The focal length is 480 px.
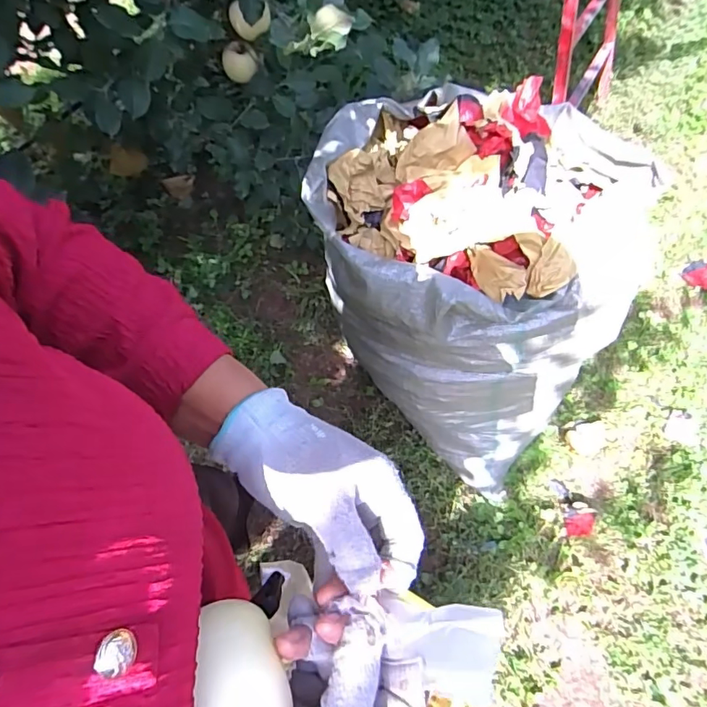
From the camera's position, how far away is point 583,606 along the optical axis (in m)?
1.21

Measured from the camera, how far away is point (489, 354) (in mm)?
907

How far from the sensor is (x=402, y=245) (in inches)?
33.40

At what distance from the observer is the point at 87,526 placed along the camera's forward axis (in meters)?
0.18

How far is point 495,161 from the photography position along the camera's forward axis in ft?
2.80

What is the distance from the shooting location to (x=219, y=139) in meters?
1.23

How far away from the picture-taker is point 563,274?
0.77 m

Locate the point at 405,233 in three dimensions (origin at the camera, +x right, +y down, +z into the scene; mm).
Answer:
(92, -212, 855)

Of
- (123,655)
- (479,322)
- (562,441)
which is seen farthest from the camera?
(562,441)

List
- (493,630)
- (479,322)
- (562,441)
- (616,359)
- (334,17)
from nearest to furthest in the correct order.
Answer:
(493,630), (334,17), (479,322), (562,441), (616,359)

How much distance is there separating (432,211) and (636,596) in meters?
1.11

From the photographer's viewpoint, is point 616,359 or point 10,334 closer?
point 10,334

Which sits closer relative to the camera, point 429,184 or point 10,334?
point 10,334

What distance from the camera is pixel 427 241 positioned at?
837mm

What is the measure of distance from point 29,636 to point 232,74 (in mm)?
1379

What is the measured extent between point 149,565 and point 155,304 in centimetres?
17.8

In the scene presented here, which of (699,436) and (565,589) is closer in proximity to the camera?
(565,589)

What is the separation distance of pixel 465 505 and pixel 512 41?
2168mm

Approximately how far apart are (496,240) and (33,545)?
0.76 m

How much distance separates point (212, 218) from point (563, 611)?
1604mm

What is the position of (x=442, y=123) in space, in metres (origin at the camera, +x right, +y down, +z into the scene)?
(0.155, -0.402, 0.843)

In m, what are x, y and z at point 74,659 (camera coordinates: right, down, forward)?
(-0.092, 0.101, 0.160)

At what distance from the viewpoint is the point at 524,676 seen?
44.69 inches
